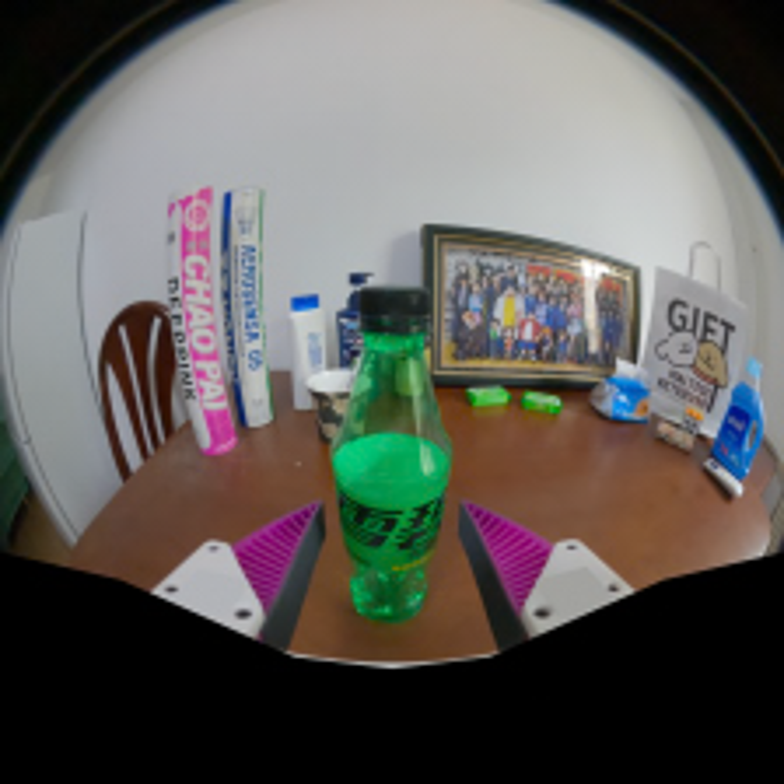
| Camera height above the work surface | 25.9 centimeters. |
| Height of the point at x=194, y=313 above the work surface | 21.5 centimeters. |
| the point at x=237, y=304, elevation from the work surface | 21.1 centimeters. |
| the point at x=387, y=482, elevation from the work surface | 16.7 centimeters. |
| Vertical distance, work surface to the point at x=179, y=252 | 30.1 centimeters. |
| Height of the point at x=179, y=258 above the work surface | 29.2 centimeters. |
